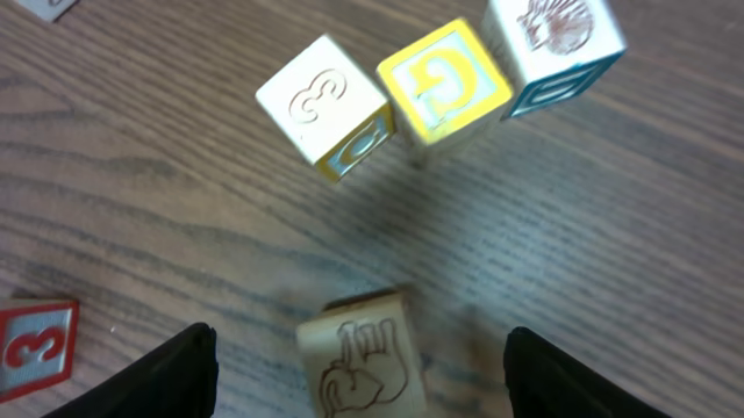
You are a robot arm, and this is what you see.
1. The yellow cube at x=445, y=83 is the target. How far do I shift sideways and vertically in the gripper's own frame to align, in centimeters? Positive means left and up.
(-2.2, 5.9)
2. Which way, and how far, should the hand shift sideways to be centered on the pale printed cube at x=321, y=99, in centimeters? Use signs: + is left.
1.4
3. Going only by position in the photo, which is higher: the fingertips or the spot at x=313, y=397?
the fingertips
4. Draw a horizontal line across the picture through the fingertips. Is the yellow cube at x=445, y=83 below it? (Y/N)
N
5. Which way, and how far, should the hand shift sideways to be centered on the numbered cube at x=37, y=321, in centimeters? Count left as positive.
11.2
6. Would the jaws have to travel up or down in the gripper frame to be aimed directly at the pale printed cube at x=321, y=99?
up
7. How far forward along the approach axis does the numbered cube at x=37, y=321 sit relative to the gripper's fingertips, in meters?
0.027
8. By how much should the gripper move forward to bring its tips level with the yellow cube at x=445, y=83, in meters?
0.040
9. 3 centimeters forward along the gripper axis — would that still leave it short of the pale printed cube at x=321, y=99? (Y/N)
Y
